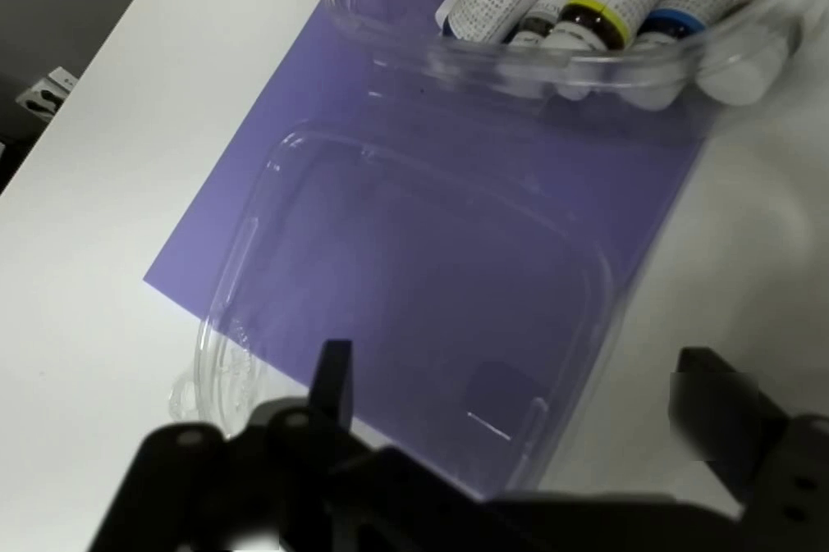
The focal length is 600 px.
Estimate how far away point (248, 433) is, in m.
0.120
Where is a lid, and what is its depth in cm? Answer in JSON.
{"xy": [402, 255], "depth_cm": 24.6}
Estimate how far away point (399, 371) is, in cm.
22.3
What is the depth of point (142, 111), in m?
0.462
